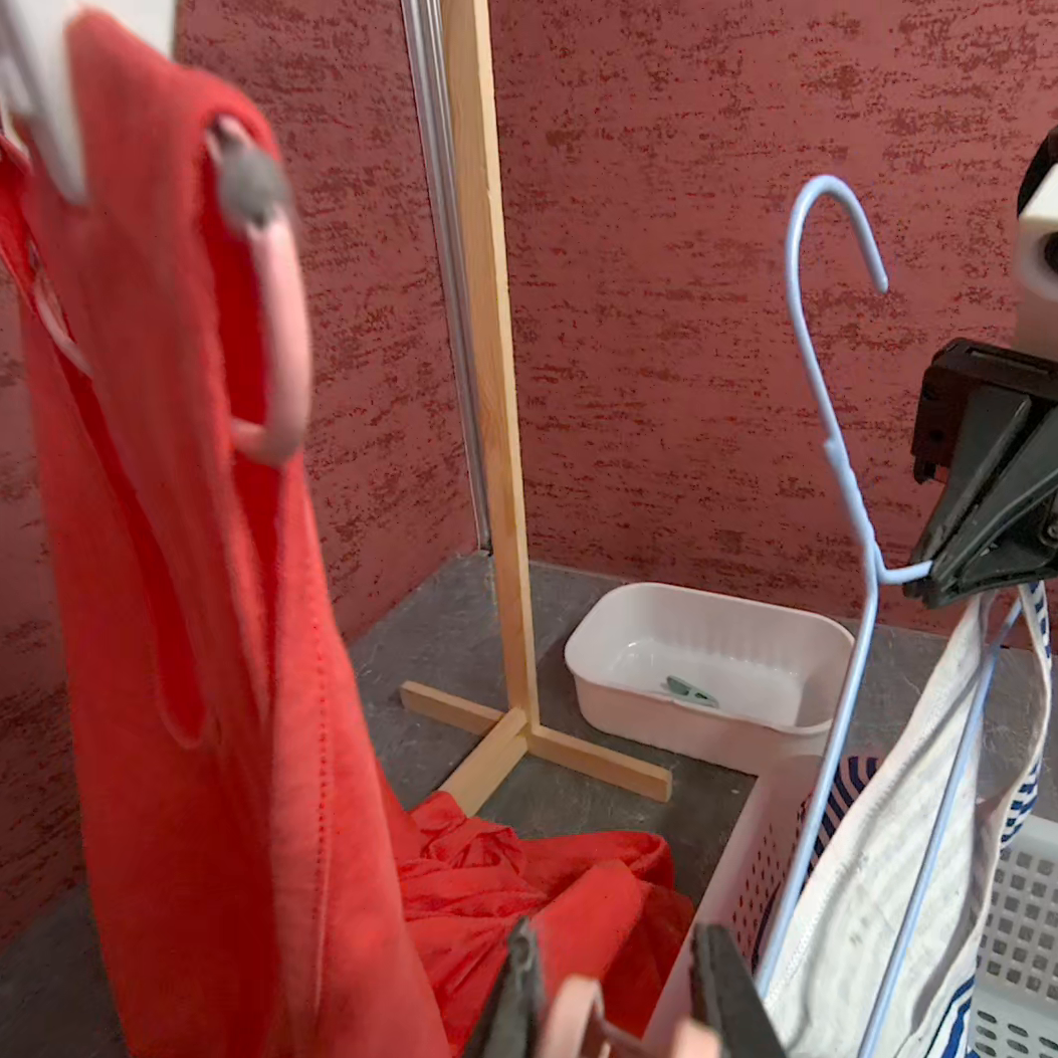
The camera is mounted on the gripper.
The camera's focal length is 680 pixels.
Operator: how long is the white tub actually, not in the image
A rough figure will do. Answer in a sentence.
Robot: That's around 25 cm.
